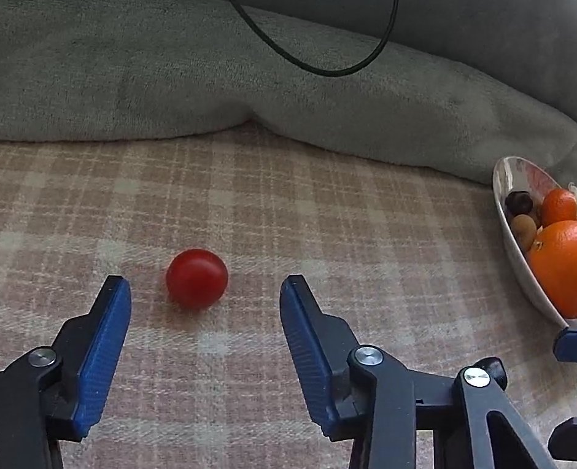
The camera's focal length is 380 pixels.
1. I want the one farther from the camera, the red cherry tomato seen at (196, 287) or the folded grey blanket seen at (152, 56).
the folded grey blanket
2. From this vantage point, how far off is pixel (407, 88)? Measure in m.
0.225 m
3. Can you estimate how far pixel (159, 14) is from the red cherry tomato seen at (196, 287)? Measure in m.
0.147 m
4. whether pixel (200, 77) is farther from the viewer than pixel (518, 72)
(yes/no)
no
5. How far away from the viewer does pixel (458, 66) sit? Measure in m.
0.254 m
